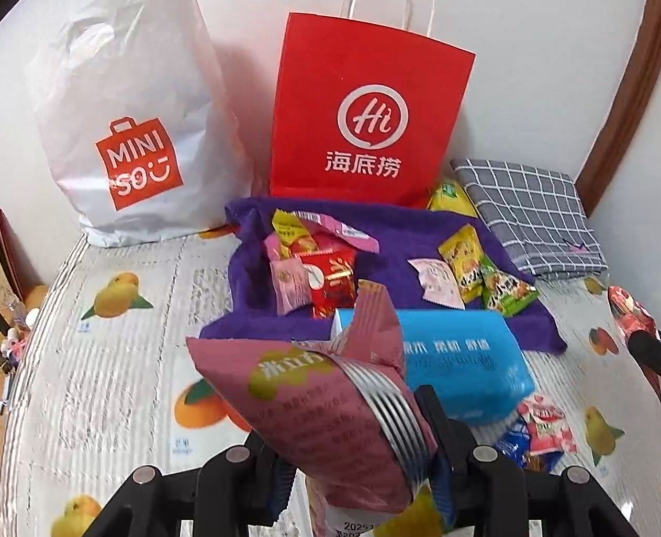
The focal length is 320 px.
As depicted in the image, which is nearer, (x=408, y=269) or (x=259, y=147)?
(x=408, y=269)

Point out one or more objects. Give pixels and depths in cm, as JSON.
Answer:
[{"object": "purple cloth", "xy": [402, 242], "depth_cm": 42.3}, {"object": "pink snack bag", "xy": [313, 409], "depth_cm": 6.5}]

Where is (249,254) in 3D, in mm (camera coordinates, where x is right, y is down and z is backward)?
(-79, -15, -308)

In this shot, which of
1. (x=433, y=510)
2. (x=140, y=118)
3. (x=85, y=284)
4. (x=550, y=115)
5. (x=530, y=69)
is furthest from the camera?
(x=550, y=115)

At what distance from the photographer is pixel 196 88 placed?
26.2cm

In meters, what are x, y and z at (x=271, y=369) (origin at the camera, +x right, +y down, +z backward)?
(-0.013, 0.021, -0.066)

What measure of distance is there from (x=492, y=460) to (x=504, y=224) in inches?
17.42

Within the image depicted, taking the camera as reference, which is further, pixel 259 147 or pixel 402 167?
pixel 259 147

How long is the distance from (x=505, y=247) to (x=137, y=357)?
46.5 centimetres

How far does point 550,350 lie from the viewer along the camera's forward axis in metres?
0.31

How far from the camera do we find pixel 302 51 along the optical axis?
28.7cm

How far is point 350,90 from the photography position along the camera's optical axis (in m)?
0.33

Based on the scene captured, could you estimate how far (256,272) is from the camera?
0.30 meters

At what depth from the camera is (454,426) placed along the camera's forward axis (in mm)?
81

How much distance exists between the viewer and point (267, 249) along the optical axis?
0.33 m

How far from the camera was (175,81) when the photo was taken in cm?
24.5

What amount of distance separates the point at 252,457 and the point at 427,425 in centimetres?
4.9

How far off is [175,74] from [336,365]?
12.15 inches
